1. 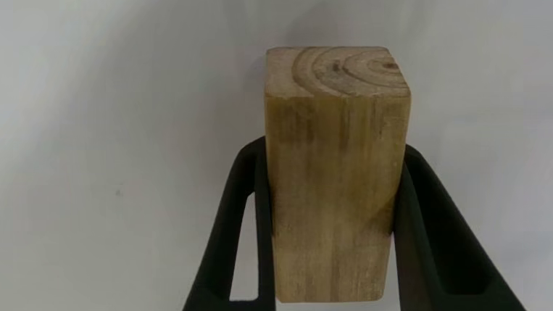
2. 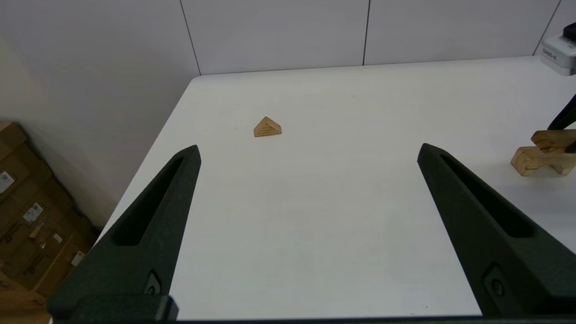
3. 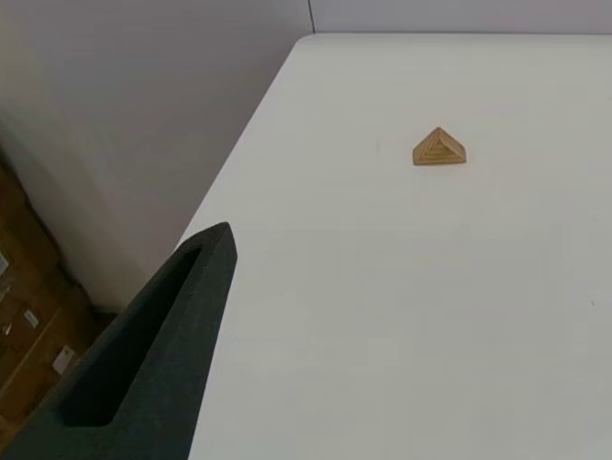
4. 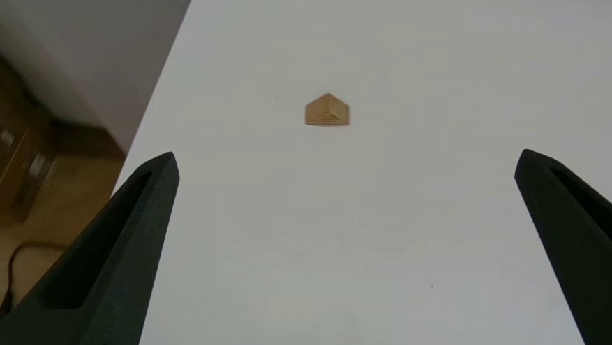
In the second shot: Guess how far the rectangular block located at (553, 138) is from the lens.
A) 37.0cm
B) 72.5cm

A)

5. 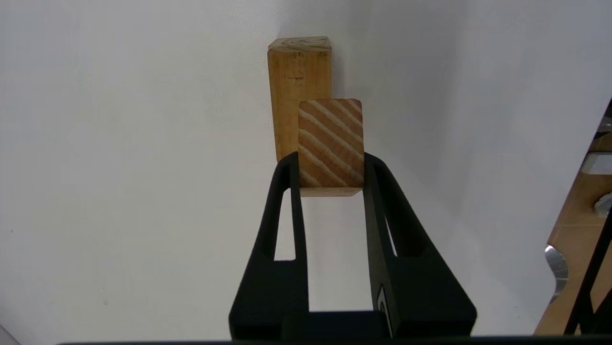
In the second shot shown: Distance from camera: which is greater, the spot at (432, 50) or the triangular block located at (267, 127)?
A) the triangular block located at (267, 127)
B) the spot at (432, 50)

B)

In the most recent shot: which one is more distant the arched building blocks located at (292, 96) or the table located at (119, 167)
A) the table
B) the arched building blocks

A)

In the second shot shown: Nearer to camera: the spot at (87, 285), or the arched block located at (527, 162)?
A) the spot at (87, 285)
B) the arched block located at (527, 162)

A)

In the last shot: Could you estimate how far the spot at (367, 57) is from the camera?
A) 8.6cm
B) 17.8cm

B)

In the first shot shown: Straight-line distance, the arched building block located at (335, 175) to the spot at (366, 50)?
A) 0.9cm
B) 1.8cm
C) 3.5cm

C)

